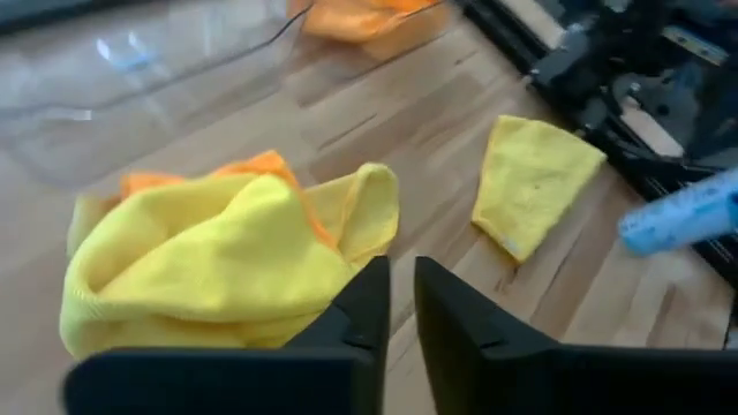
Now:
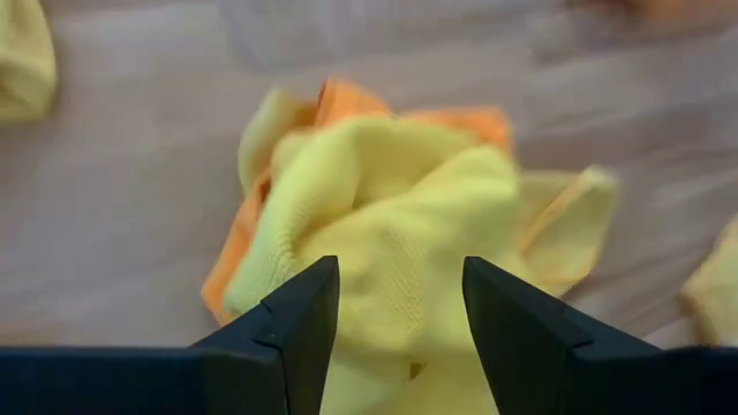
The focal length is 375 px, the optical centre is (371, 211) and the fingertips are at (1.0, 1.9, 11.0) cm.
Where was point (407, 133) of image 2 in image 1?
[200, 186]
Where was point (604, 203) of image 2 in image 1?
[389, 183]
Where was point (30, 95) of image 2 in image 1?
out of view
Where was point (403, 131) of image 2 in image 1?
[195, 186]
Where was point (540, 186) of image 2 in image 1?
[334, 188]
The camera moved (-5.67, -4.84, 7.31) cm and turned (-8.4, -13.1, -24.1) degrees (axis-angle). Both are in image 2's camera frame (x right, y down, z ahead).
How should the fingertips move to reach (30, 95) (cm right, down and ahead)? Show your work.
Match in image 1: out of view, so can't triangulate
Estimated depth ≈ 20.2 cm
Right of the camera ≈ -18.6 cm
Down from the camera ≈ -6.4 cm
Offset = (right, down, depth) - fingertips = (-18.6, -6.4, 20.2) - (1.0, 1.9, 11.0) = (-19.6, -8.3, 9.2) cm
Between the fingers? no
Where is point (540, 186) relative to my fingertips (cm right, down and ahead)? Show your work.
Match in image 1: (334, 188)
Lens distortion: small
With the camera's turn undone = (334, 188) rotated by (8.4, 13.1, 24.1) degrees = (443, 138)
Shift in x = 443 - 540 = -97 px
Pixels from centre = 443 - 371 = 72 px
Depth = (focal length · move right - pixels from centre · move ahead) / shift = (375 · (-5.67) - 72 · 7.31) / (-97) = (-2126.25 - 526.32) / (-97) = -2652.57 / (-97) = 27.3 cm
Right of the camera = (x - centre x) · depth / focal length = (540 - 371) · 27.3 / 375 = 12.3 cm
Down from the camera = (y - centre y) · depth / focal length = (186 - 211) · 27.3 / 375 = -1.8 cm
Offset = (right, down, depth) - fingertips = (12.3, -1.8, 27.3) - (1.0, 1.9, 11.0) = (11.3, -3.7, 16.3) cm
Between the fingers? no
